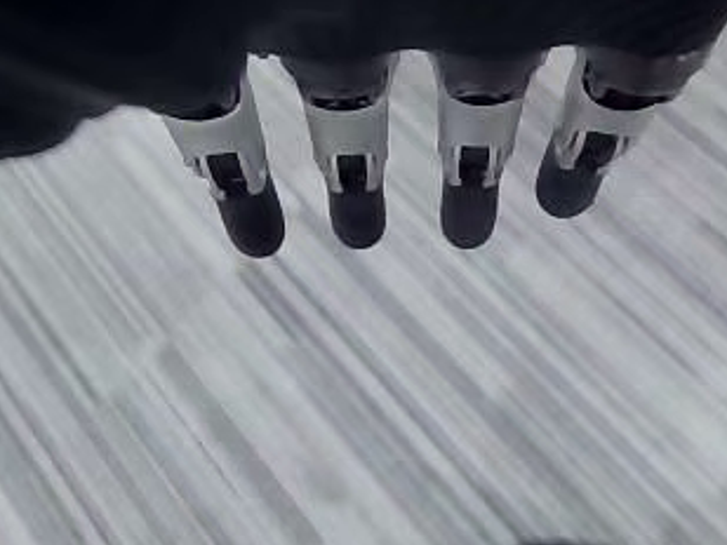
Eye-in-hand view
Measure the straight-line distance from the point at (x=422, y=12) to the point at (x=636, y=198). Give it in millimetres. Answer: 588 millimetres
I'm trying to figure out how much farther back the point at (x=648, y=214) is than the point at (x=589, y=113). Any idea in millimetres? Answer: 479 millimetres
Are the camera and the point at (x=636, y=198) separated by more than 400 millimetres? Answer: Yes
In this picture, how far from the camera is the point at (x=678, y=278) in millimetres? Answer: 584 millimetres
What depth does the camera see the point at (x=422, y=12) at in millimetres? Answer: 81 millimetres
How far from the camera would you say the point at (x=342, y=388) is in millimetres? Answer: 633 millimetres
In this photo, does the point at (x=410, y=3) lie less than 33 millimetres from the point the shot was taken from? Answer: No
